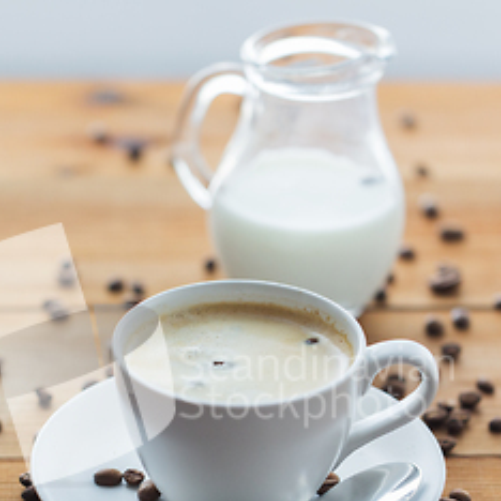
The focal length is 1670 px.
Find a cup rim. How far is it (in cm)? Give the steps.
Position in the image: (257, 283)
Edge pixels: (110, 343), (365, 341)
Apparent span = sqrt((365 - 110)^2 + (343 - 341)^2) = 255 px
Actual span ≈ 9.5 cm
Depth = focal length * actual span / apparent span = 1670 * 9.5 / 255 = 62.2 cm
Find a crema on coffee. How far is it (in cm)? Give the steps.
Position in the image: (238, 352)
Edge pixels: (125, 356), (354, 352)
Apparent span = sqrt((354 - 125)^2 + (356 - 352)^2) = 229 px
Actual span ≈ 8.4 cm
Depth = focal length * actual span / apparent span = 1670 * 8.4 / 229 = 61.3 cm
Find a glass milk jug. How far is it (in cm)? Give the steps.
Position in the image: (300, 161)
Edge pixels: (283, 28), (317, 292)
Apparent span = sqrt((317 - 283)^2 + (292 - 28)^2) = 266 px
Actual span ≈ 11.9 cm
Depth = focal length * actual span / apparent span = 1670 * 11.9 / 266 = 74.7 cm
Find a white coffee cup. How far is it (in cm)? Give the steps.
Position in the image: (257, 435)
Edge pixels: (133, 435), (437, 384)
Apparent span = sqrt((437 - 133)^2 + (435 - 384)^2) = 308 px
Actual span ≈ 10.7 cm
Depth = focal length * actual span / apparent span = 1670 * 10.7 / 308 = 58.0 cm
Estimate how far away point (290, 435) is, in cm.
57.0
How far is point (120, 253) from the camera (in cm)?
82.3
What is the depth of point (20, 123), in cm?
96.5
